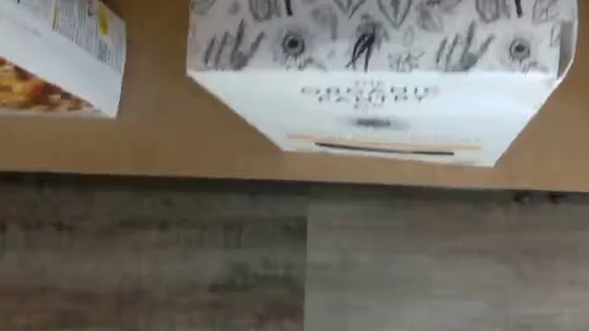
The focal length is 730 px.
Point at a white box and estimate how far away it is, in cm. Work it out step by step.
Location: (394, 23)
Endpoints: (191, 17), (574, 33)
Apparent size = sqrt((574 - 191)^2 + (33 - 17)^2) = 383 px
Real size: about 12.2 cm
Distance = focal length * real size / apparent size = 730 * 12.2 / 383 = 23.3 cm
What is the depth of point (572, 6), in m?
0.231
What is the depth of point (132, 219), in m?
0.493
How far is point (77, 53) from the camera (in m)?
0.369
